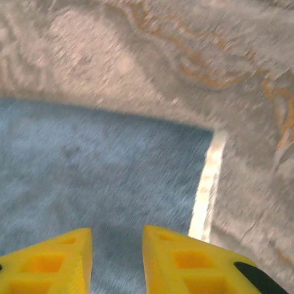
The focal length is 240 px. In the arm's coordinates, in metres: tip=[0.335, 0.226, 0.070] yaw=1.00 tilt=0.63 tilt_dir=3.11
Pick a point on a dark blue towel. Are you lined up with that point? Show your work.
Dark blue towel: pixel (53, 166)
Where the gripper would land if it went straight down: (146, 214)
Gap right in the image ≈ -0.064 m
Gap up in the image ≈ 0.030 m
Image right, in the arm's axes = (cos(yaw), sin(yaw)) = (cos(1.00), sin(1.00)) = (0.540, 0.841)
Image up, in the arm's axes = (-sin(yaw), cos(yaw)) = (-0.841, 0.540)
Move = gap right × image right + gap up × image up = -0.064 × (0.540, 0.841) + 0.030 × (-0.841, 0.540) = (-0.060, -0.038) m
Goal = tip + move = (0.335, 0.226) + (-0.060, -0.038) = (0.275, 0.188) m
Length of the move = √((-0.060)² + (-0.038)²) = 0.071 m
Lined up (within 0.02 m)? 0.071 ≥ 0.02, so no
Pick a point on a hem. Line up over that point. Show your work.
Hem: pixel (209, 177)
Where the gripper would land if it went straight down: (146, 214)
Gap right in the image ≈ 0.035 m
Gap up in the image ≈ 0.021 m
Image right, in the arm's axes = (cos(yaw), sin(yaw)) = (cos(1.00), sin(1.00)) = (0.540, 0.841)
Image up, in the arm's axes = (-sin(yaw), cos(yaw)) = (-0.841, 0.540)
Move = gap right × image right + gap up × image up = 0.035 × (0.540, 0.841) + 0.021 × (-0.841, 0.540) = (0.001, 0.041) m
Goal = tip + move = (0.335, 0.226) + (0.001, 0.041) = (0.336, 0.267) m
Length of the move = √(0.001² + 0.041²) = 0.041 m
Already lined up (within 0.02 m)? 0.041 ≥ 0.02, so no
